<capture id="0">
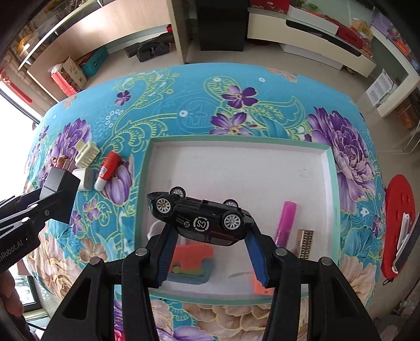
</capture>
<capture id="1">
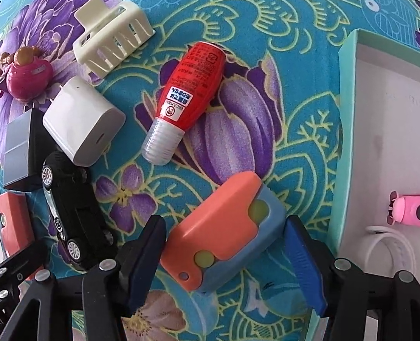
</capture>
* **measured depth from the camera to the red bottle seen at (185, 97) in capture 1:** 11.8 centimetres
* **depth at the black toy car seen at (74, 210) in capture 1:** 11.4 centimetres
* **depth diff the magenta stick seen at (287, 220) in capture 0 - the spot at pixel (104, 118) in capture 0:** -7.6 centimetres
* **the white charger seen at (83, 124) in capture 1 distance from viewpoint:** 11.5 centimetres
